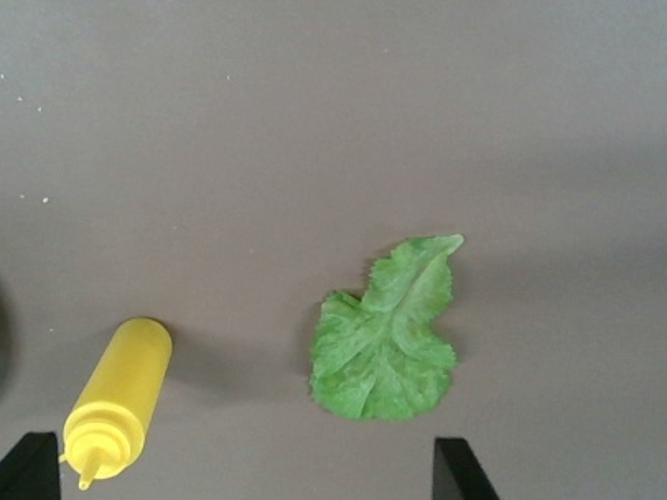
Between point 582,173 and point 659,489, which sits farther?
point 659,489

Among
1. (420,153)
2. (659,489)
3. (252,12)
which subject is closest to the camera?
(252,12)

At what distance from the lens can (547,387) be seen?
528 mm

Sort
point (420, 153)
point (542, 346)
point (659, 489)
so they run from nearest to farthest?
point (420, 153)
point (542, 346)
point (659, 489)

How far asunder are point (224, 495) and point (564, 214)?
1.189 ft

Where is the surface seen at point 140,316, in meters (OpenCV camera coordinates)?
(-0.154, 0.053, 0.501)

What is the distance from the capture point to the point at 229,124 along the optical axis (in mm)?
461

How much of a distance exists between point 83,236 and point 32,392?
0.14 m

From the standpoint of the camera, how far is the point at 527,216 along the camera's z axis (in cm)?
48.7

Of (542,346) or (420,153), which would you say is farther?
(542,346)

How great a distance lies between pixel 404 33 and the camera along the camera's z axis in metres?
0.45

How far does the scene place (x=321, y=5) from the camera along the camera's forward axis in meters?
0.44

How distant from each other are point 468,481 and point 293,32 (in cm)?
37.7

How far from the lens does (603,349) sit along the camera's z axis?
52.0 centimetres

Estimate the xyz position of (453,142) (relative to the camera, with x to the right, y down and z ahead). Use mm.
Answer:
(87, -79, 470)

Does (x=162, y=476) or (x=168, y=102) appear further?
(x=162, y=476)

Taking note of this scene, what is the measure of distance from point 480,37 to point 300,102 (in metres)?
0.14

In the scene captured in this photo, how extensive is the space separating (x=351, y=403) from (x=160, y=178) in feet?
0.76

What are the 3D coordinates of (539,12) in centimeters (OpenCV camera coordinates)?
(14.3, -16.6, 44.5)

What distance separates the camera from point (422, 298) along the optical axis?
48.3 centimetres

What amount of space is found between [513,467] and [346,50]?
36.7 centimetres

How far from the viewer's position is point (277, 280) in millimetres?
496

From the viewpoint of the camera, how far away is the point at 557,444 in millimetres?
543
